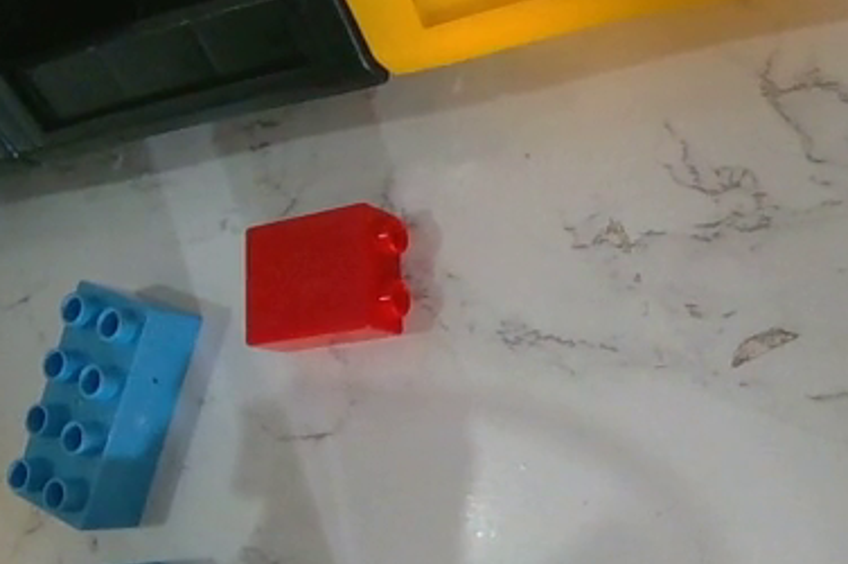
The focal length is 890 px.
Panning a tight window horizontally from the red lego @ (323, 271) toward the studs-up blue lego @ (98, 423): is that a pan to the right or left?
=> Left.
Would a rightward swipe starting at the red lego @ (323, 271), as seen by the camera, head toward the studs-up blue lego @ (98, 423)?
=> No.
